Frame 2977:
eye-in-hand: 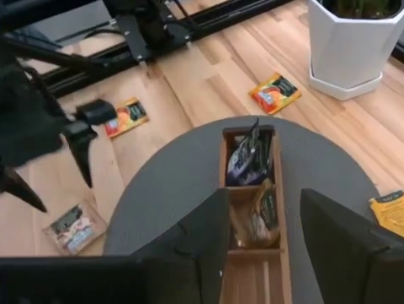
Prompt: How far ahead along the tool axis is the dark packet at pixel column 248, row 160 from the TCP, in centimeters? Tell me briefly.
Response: Still 20.8cm.

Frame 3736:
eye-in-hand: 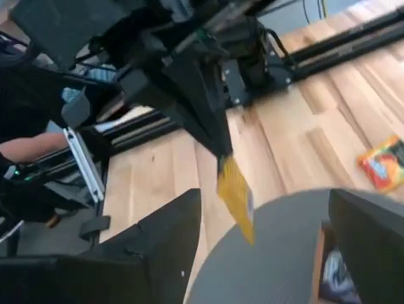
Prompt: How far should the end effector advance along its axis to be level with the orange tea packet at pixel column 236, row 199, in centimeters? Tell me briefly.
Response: Roughly 6.8cm ahead of the tips.

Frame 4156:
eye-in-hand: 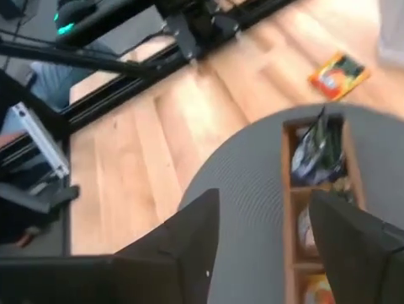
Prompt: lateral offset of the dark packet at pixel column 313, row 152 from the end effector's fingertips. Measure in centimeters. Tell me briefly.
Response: Probably 6.4cm right.

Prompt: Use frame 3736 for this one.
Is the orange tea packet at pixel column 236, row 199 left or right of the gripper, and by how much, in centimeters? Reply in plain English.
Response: Roughly 1.4cm left for the orange tea packet at pixel column 236, row 199.

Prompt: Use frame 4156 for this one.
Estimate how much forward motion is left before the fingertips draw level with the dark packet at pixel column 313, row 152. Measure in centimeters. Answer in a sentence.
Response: That'd be 17.0cm.

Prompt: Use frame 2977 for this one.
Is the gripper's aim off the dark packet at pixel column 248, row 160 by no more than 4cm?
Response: No

